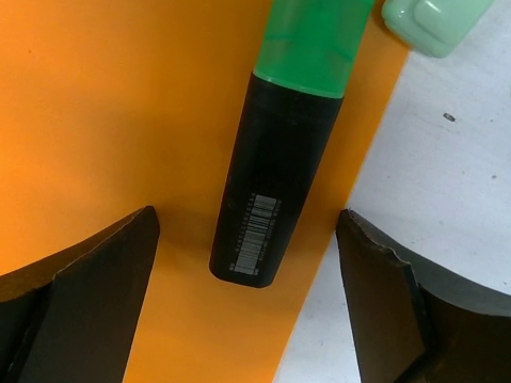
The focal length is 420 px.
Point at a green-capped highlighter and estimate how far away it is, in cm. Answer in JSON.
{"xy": [323, 1], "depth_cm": 10.8}
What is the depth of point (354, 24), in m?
0.11
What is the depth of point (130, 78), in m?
0.13
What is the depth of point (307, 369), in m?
0.18
